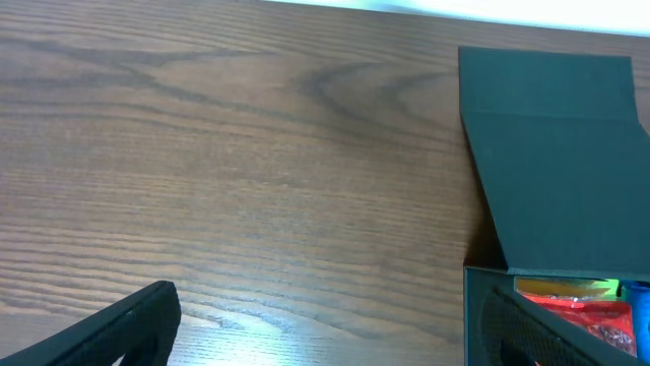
Only counting the approach direction, the lid is forward of the fingertip plane by 259 millimeters.
The horizontal offset in the image from the tool tip to the lid is 242 millimeters to the right.
